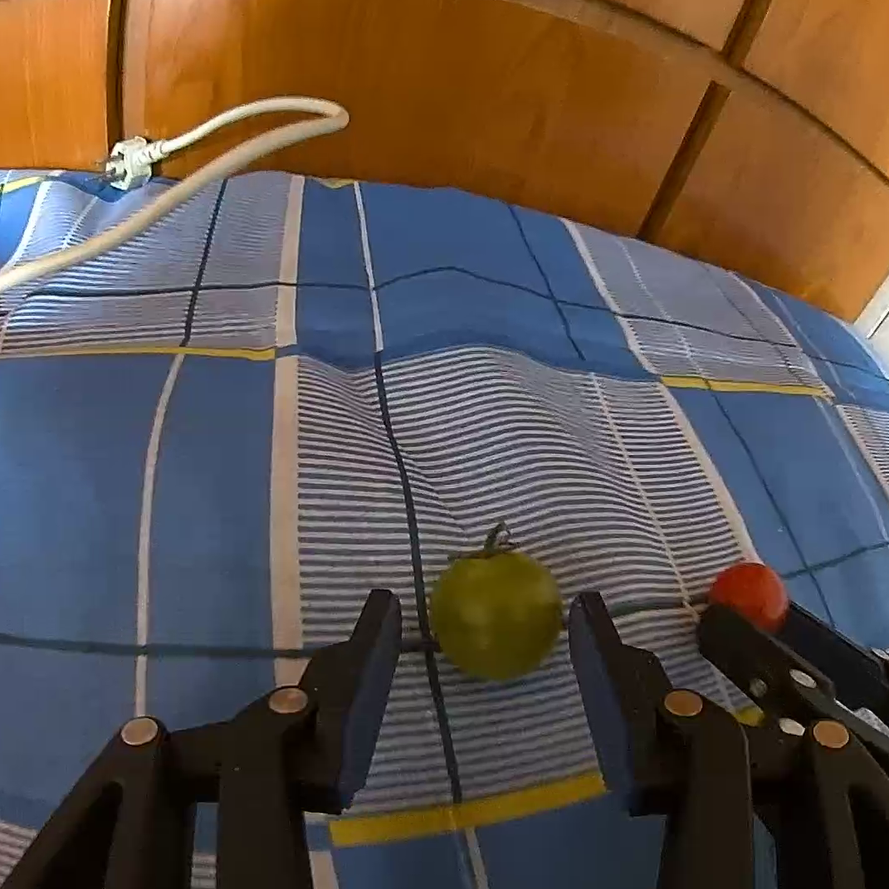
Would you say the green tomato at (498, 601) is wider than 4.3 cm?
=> no
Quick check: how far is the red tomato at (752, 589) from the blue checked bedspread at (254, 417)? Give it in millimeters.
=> Looks like 168 mm.
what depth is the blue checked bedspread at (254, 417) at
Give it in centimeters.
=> Estimated at 14.7 cm.
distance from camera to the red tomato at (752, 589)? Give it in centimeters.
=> Roughly 14.6 cm from the viewpoint.
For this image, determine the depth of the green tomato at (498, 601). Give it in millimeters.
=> Depth: 115 mm.
